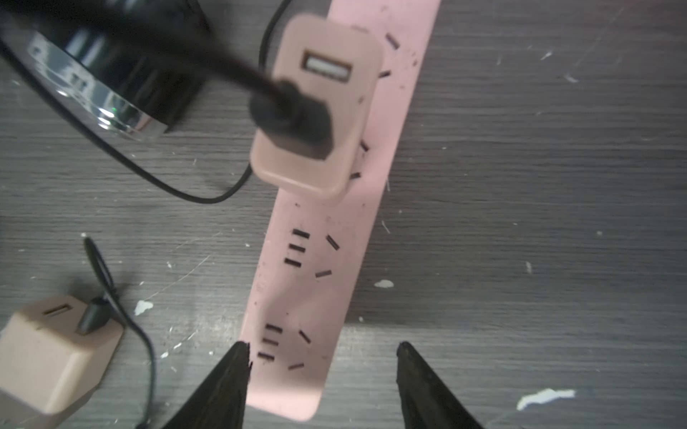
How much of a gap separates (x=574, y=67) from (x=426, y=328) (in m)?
0.149

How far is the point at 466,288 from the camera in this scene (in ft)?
0.429

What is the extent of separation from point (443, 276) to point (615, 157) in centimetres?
10.7

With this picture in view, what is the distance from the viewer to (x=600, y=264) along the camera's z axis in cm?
13.0

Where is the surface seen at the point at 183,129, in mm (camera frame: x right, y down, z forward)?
(-78, -43, 126)

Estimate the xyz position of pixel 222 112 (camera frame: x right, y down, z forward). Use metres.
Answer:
(-0.057, -0.050, 0.126)

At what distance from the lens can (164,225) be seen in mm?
129

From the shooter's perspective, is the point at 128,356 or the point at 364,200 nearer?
the point at 364,200

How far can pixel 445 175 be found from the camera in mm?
127

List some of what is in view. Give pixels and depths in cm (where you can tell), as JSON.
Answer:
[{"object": "pink adapter", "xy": [297, 171]}, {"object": "black cable", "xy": [237, 72]}, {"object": "pink power strip", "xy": [323, 259], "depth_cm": 9.4}]

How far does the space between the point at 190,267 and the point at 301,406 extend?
0.280ft

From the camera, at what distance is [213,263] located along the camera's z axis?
0.130m

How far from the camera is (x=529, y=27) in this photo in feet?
0.404

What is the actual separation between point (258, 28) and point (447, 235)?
14.1cm

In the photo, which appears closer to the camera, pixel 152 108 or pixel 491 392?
pixel 152 108

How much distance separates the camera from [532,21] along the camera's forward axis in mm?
123

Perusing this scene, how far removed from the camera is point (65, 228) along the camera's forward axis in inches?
5.09
